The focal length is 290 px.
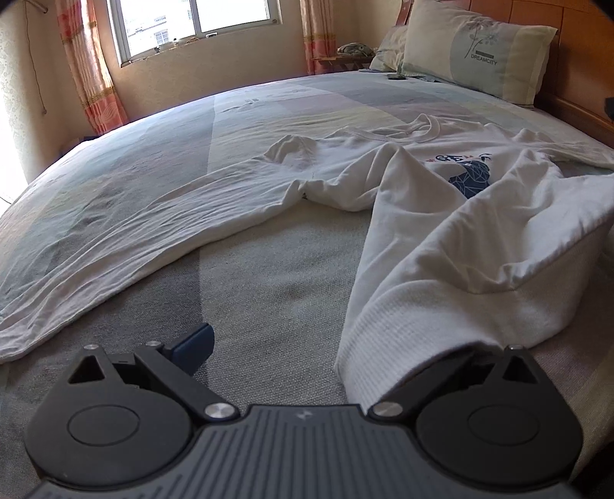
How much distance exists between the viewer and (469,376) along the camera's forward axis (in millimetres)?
81

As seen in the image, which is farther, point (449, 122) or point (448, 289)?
point (449, 122)

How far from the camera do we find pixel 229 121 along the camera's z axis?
584 millimetres

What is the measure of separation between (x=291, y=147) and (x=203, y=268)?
22.6 cm

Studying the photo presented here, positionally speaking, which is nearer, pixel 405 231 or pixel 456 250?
pixel 456 250

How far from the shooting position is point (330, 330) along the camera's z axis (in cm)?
16.8

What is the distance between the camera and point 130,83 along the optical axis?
5.716 feet

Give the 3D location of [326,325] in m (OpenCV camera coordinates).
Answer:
(0.013, 0.040, 0.171)

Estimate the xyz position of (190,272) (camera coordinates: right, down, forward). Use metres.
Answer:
(-0.091, 0.010, 0.218)

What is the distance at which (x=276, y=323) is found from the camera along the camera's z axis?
0.175 m

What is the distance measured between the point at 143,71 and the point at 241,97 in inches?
66.31

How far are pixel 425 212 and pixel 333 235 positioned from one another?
0.077m

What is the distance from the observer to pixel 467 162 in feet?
0.924

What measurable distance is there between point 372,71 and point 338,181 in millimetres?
1507

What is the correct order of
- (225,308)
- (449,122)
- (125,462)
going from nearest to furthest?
(125,462) → (225,308) → (449,122)

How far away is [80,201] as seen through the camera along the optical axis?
0.404m

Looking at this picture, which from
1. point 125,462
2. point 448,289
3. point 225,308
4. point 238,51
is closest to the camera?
point 125,462

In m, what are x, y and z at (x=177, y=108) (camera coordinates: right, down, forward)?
(-0.546, -0.651, 1.033)

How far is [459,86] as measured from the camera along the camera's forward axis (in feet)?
2.746

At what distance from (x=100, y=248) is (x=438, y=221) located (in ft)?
1.082

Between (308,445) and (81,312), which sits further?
(81,312)

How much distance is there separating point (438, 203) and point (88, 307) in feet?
0.998

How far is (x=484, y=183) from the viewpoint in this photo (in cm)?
25.9
